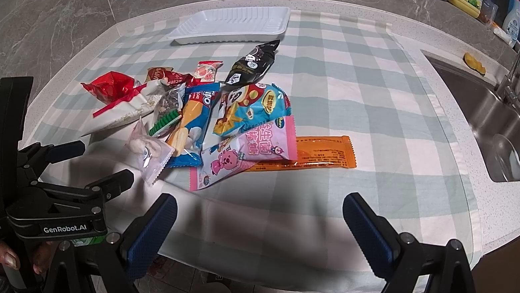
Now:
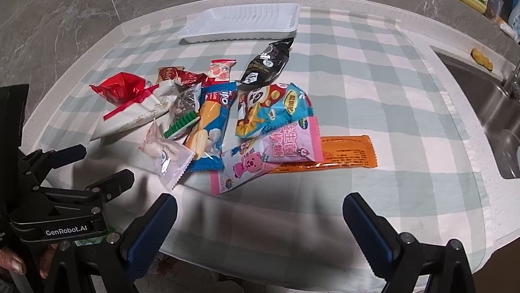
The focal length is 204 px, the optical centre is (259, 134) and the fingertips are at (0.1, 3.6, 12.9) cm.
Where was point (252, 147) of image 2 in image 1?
[229, 145]
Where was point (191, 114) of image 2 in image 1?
[173, 112]
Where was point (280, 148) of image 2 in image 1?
[255, 146]
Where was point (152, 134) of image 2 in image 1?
[137, 131]
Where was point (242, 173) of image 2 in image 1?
[219, 170]
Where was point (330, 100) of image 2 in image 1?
[313, 101]
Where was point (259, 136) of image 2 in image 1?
[237, 134]
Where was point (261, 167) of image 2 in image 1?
[237, 165]
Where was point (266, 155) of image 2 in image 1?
[242, 153]
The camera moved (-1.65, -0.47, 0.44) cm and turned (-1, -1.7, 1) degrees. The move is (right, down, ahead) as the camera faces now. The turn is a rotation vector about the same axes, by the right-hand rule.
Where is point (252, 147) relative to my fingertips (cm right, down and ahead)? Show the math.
Match in image 1: (229, 145)
Lens distortion: small
Without the rotation = (229, 145) rotated by (1, 1.7, -1) degrees = (235, 142)
Parallax in x = 235 − 252 = -17 px
Pixels from centre = 235 − 259 = -24 px
Depth = (focal length × move right − pixels from centre × move ahead) / parallax = (204 × (-1.65) − (-24) × 0.44) / (-17) = (-336.6 − (-10.56)) / (-17) = -326.04 / (-17) = 19.2 cm
Right of the camera = (x − centre x) × depth / focal length = (252 − 259) × 19.2 / 204 = -0.7 cm
Down from the camera = (y − centre y) × depth / focal length = (147 − 134) × 19.2 / 204 = 1.2 cm
From the fingertips = (right, down, depth) − fingertips = (-0.7, 1.2, 19.2) − (0.1, 3.6, 12.9) = (-0.8, -2.4, 6.3) cm
Would closing now pinch that exact spot? no
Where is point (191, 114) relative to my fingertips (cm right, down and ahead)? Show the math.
Match in image 1: (173, 112)
Lens distortion: too large to triangulate
Depth by eye ≈ 21.8 cm
Right of the camera ≈ -7.6 cm
Down from the camera ≈ -2.3 cm
From the fingertips = (right, down, depth) − fingertips = (-7.6, -2.3, 21.8) − (0.1, 3.6, 12.9) = (-7.7, -5.9, 8.9) cm
Would closing now pinch that exact spot? no
